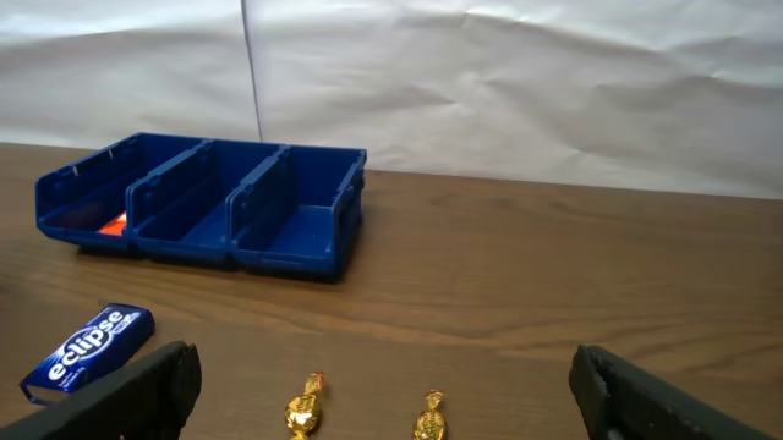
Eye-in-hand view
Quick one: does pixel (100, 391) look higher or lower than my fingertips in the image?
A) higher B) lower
B
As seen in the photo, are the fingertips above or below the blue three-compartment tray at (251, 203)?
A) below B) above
A
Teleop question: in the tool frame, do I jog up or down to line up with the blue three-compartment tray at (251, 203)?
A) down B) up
A
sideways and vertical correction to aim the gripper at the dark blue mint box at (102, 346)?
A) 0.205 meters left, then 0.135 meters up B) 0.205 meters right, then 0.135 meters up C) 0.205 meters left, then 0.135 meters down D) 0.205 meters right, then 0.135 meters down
C
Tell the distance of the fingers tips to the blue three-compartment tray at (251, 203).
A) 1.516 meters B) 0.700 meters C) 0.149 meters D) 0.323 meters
D
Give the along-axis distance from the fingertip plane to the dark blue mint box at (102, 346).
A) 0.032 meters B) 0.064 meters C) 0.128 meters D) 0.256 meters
C
